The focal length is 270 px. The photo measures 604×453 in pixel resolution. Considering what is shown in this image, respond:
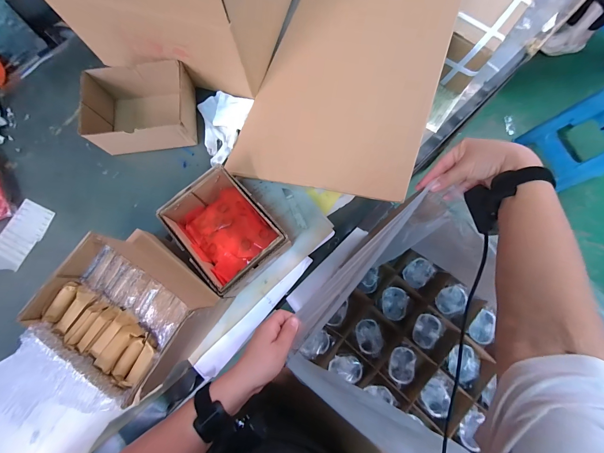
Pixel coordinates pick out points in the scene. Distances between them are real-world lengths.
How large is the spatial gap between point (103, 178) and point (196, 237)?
0.870ft

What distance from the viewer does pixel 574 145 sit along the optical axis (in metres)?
1.29

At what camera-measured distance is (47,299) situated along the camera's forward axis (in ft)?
1.23

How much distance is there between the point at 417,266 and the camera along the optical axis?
0.64 m

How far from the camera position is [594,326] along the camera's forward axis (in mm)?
224

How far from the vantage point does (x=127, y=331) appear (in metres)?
0.37

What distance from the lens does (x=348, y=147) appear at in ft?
1.54

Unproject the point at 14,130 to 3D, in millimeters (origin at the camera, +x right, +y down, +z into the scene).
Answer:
(-677, -226, 630)

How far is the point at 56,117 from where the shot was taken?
66.9 cm

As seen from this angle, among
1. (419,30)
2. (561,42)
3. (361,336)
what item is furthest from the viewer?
(561,42)

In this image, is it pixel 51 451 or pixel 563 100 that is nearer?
pixel 51 451

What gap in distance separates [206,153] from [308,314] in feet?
1.36

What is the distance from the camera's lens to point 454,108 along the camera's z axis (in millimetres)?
616

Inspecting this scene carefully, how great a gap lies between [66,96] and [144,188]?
0.36 metres

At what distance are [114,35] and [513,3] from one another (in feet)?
2.66

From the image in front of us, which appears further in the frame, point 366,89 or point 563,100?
point 563,100

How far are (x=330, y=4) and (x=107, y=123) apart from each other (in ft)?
1.82

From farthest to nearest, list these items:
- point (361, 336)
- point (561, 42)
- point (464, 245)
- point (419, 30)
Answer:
point (561, 42)
point (361, 336)
point (419, 30)
point (464, 245)

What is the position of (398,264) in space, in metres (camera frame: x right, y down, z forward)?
(0.230, 0.090, 0.639)

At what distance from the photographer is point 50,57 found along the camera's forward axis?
68.0 centimetres

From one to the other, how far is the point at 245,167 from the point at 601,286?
1.75m

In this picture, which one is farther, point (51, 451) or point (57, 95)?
point (57, 95)

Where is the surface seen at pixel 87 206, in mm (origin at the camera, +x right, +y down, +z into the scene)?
(-470, -43, 587)
